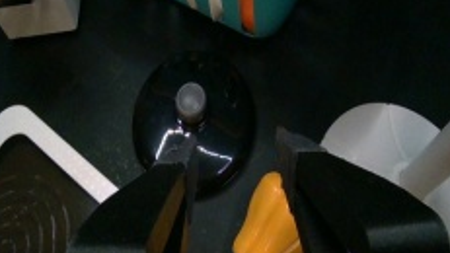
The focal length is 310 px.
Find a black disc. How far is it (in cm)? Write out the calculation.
Position in the image: (201, 94)
Opposite edges: (141, 93), (250, 141)
Size in the image = √((250 − 141)² + (141 − 93)²) = 119 px
Physical size ≈ 11.0 cm
Distance = focal length × physical size ÷ size in the image = 310 × 11.0 ÷ 119 = 28.7 cm
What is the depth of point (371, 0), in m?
0.341
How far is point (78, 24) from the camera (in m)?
0.352
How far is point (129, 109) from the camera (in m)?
0.301
